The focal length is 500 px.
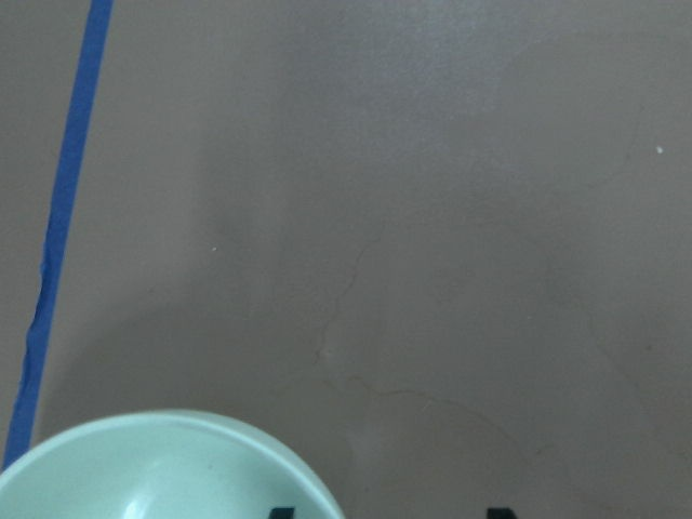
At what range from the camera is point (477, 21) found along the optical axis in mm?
214

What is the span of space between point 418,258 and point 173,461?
128mm

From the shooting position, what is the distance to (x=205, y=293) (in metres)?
0.213

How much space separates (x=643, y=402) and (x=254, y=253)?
0.576 ft

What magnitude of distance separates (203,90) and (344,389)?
142mm

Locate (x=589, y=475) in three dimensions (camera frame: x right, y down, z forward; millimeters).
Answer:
(102, 91, 208)

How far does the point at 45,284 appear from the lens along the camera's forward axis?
0.215m

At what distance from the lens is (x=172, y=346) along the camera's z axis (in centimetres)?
21.3

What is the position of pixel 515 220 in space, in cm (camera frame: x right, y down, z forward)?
(7.2, -1.6, 21.1)

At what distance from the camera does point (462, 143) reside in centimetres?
21.3

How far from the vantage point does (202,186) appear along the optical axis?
0.704 ft

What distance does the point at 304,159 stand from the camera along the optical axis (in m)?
0.214

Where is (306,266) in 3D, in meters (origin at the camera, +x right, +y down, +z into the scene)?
(-0.017, 0.004, 0.213)

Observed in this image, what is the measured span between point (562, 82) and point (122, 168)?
0.631 ft

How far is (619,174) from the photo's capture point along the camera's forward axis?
21.1cm

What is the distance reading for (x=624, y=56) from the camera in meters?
0.212

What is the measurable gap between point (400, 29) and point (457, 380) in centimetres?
15.1
